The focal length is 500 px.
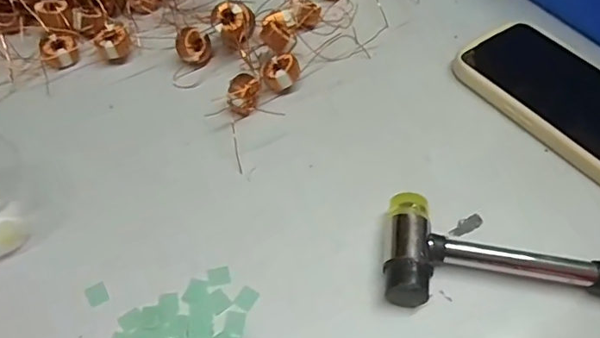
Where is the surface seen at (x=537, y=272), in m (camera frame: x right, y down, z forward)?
(0.124, 0.054, 0.265)

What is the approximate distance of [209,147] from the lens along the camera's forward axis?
32.0 cm

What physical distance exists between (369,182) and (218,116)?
0.108 m

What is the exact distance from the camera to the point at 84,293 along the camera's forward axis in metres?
0.254

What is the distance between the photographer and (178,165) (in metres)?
0.312

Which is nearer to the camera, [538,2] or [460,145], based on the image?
[460,145]

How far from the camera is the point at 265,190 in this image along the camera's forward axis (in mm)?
303

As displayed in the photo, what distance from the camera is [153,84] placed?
354 mm

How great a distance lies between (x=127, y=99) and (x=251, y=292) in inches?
6.69

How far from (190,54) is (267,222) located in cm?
14.2

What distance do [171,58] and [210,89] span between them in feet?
0.146

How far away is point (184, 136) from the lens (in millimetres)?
325

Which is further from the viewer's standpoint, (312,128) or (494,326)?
(312,128)

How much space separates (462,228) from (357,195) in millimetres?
63

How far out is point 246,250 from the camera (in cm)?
27.7

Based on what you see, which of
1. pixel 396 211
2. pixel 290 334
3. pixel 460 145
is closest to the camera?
pixel 290 334

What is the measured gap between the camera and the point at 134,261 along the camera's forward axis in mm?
268

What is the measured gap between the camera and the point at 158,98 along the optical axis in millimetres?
346

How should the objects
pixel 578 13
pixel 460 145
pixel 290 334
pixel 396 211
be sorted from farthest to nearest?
pixel 578 13
pixel 460 145
pixel 396 211
pixel 290 334

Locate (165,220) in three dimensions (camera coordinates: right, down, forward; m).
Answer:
(-0.079, 0.030, 0.286)

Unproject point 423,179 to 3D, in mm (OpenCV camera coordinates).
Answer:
(76, 7, 315)

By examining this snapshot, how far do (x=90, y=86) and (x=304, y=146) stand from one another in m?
0.160

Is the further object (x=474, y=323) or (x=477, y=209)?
(x=477, y=209)
